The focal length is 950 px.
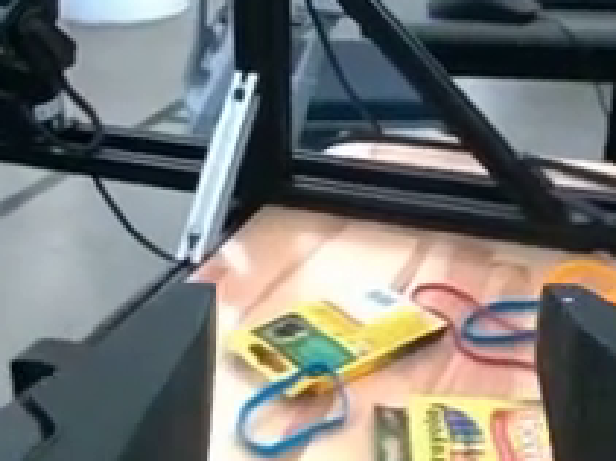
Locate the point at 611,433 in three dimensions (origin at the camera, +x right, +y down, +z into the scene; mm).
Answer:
(28, 18, 88)

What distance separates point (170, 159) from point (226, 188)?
0.402 ft

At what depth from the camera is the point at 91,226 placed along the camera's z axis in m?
2.585

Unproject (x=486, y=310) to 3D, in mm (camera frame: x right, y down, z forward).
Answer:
(111, 49, 602)

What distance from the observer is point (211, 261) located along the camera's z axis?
26.37 inches

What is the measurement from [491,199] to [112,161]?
0.320 m

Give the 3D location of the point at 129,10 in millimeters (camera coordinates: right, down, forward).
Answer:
(-796, -986, 4153)

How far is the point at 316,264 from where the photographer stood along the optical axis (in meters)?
0.664

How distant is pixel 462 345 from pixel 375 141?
12.40 inches

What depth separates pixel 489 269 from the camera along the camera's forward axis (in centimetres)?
65.2

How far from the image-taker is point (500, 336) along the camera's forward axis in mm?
574

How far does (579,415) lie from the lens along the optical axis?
0.095 metres

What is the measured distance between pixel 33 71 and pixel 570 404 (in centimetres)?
77.3

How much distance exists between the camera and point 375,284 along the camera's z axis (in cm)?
63.7

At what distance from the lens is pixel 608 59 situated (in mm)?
979

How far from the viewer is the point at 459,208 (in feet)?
2.305
